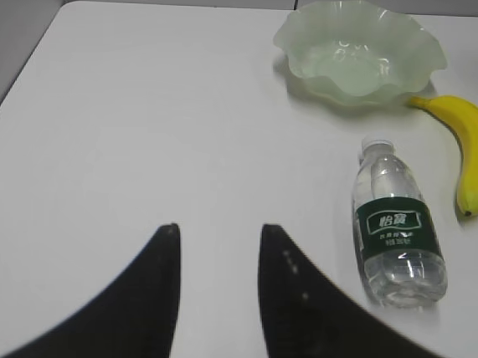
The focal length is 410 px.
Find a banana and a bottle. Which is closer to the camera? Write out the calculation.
Banana: pixel (458, 113), depth ≈ 49.1 cm
Bottle: pixel (393, 225), depth ≈ 36.0 cm
Depths: 36.0 < 49.1
Closer to the camera: bottle
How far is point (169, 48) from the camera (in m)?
0.616
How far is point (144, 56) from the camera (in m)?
0.602
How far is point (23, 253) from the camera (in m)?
0.387
